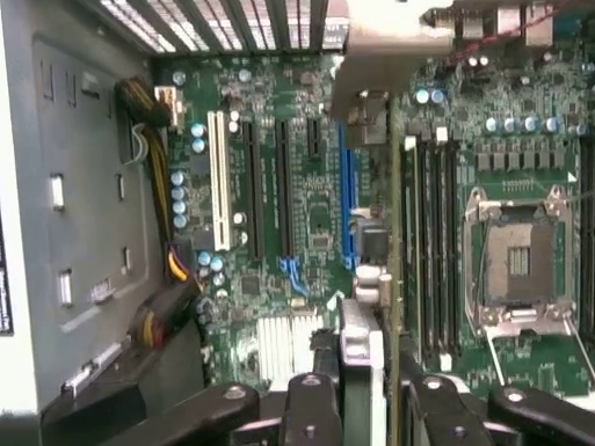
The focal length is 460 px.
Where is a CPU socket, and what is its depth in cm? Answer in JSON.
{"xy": [516, 242], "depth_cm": 30.8}
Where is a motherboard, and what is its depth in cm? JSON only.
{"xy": [524, 136], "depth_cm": 30.6}
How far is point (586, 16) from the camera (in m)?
0.29
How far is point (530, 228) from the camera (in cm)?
30.8
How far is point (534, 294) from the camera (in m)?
0.31
